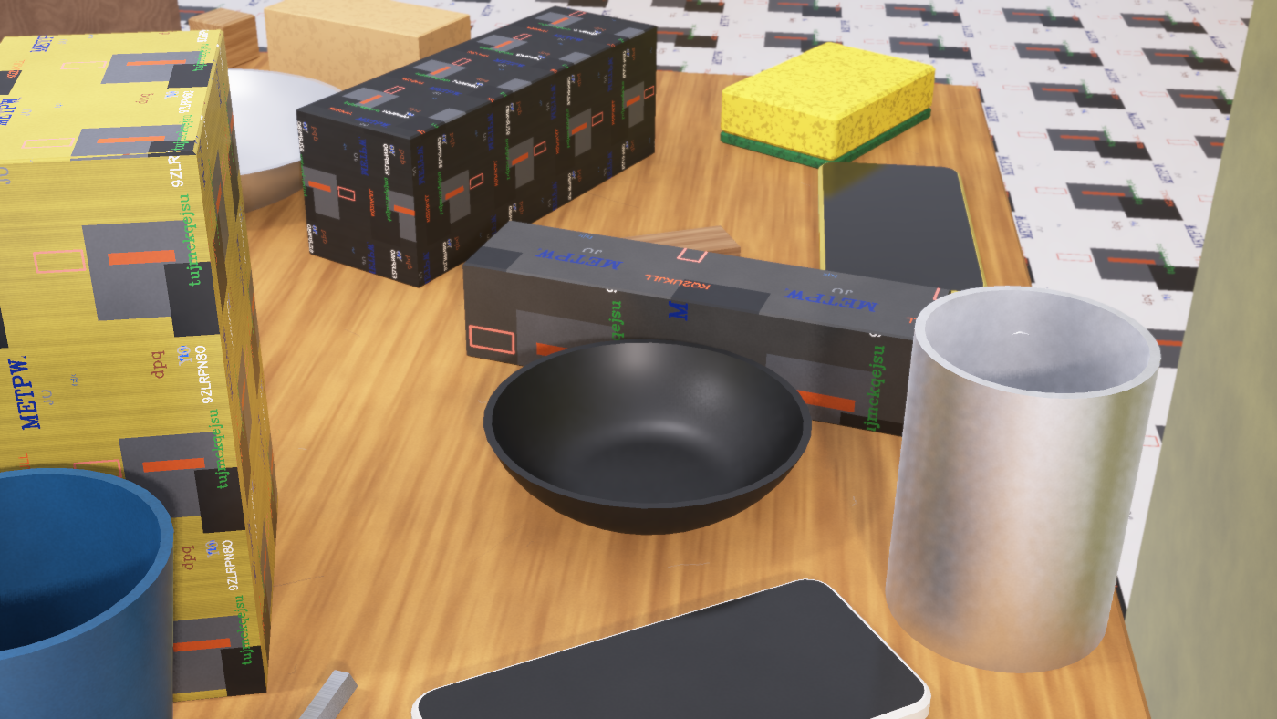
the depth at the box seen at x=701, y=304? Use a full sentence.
Along the camera's viewing axis, the box seen at x=701, y=304 is 59.5cm out.

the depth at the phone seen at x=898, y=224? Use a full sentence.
Along the camera's viewing axis, the phone seen at x=898, y=224 is 75.0cm out.

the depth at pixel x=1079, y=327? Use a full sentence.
Along the camera's viewing axis, pixel x=1079, y=327 is 48.3cm out.

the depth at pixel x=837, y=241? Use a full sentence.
Along the camera's viewing axis, pixel x=837, y=241 is 73.2cm out.

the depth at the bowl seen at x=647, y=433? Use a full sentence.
Along the camera's viewing axis, the bowl seen at x=647, y=433 is 58.4cm out.

